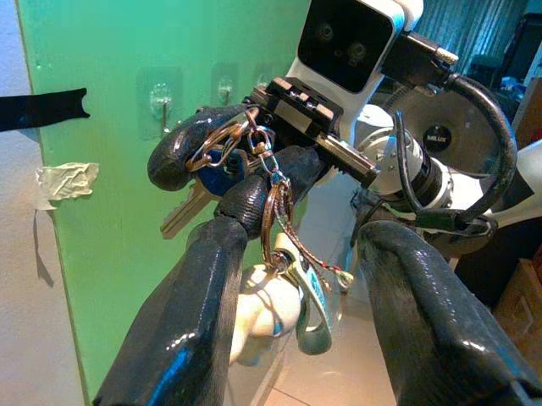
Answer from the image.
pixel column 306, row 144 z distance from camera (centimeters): 16.9
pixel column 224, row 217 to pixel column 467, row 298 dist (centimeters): 6.0
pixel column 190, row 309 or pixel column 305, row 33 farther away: pixel column 305, row 33
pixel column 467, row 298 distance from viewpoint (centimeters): 6.4
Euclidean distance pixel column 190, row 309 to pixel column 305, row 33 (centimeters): 14.7
